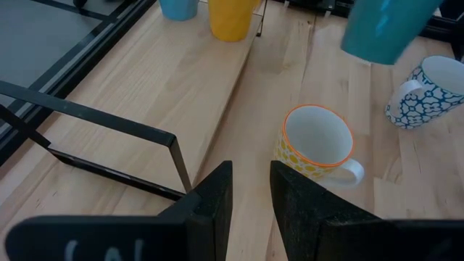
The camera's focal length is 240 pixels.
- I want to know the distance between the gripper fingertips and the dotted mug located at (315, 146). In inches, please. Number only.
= 9.1
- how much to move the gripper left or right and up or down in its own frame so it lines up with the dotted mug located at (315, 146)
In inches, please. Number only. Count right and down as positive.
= [3.9, 2.7]
